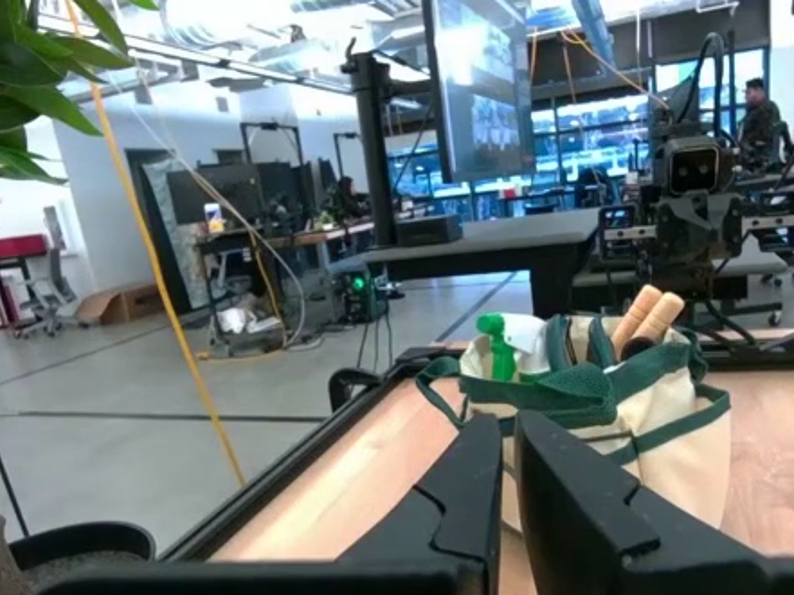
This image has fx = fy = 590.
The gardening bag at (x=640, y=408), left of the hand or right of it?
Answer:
It's right for the gardening bag at (x=640, y=408).
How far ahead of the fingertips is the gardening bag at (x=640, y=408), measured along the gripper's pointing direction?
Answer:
Approx. 192 mm.
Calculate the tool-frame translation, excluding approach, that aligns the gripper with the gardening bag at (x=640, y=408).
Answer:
The gripper should go 97 mm to the right and 95 mm down.
